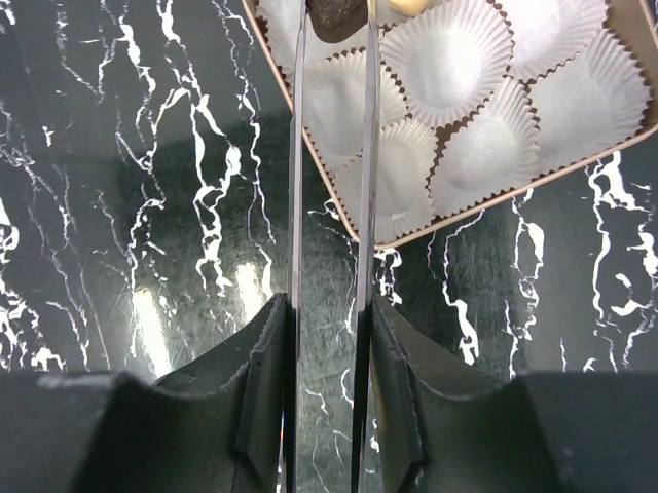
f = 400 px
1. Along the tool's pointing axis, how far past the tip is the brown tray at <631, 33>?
~14.8 centimetres
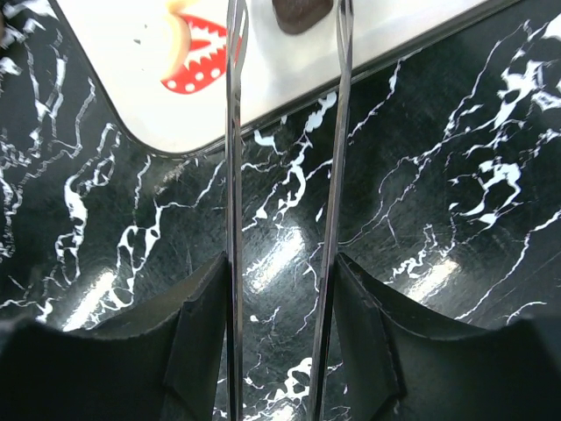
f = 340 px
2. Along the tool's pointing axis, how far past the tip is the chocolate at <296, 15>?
~13.3 centimetres
